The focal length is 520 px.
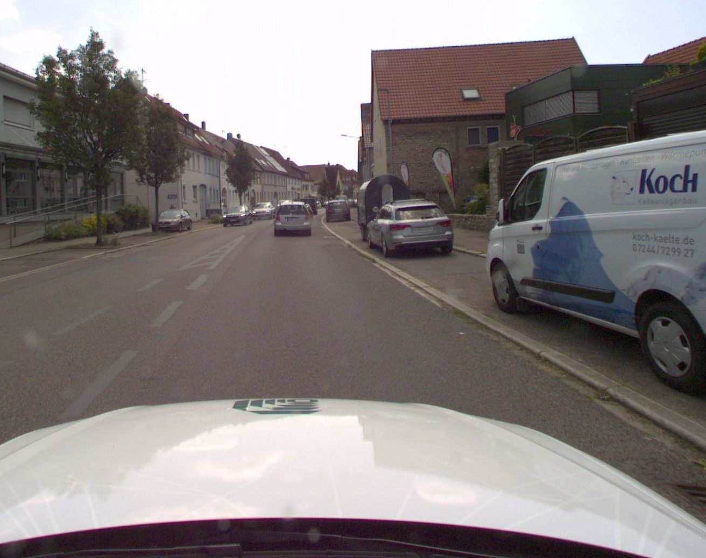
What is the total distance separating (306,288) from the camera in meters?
9.09

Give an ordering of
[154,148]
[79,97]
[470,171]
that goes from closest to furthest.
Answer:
1. [79,97]
2. [154,148]
3. [470,171]

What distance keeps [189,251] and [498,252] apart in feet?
39.7

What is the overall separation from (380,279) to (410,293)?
145 centimetres

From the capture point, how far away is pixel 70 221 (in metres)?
23.8

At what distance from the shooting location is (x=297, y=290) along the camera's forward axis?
8.96 m

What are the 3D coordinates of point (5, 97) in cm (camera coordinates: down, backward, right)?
(-840, -2180, -1663)

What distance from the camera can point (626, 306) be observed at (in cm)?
511

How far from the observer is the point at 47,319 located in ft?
23.2

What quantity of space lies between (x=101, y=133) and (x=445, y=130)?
2453cm

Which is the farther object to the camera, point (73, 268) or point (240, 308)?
point (73, 268)

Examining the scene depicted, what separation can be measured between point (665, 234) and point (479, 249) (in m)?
9.27

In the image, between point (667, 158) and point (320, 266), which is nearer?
point (667, 158)

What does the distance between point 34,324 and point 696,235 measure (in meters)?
7.42

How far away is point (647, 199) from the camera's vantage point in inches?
183

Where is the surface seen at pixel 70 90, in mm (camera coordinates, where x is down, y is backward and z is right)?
(-7350, -18641, -11353)

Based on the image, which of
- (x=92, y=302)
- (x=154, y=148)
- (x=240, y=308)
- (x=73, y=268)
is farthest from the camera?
(x=154, y=148)

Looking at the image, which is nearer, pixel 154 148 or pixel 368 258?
pixel 368 258

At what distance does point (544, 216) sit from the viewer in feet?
20.4

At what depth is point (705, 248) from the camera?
416 cm

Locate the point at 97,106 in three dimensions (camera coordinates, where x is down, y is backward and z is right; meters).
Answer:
(-7.01, -19.69, -10.69)

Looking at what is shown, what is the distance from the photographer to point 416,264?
12.1m

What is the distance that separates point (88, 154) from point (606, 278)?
67.5ft
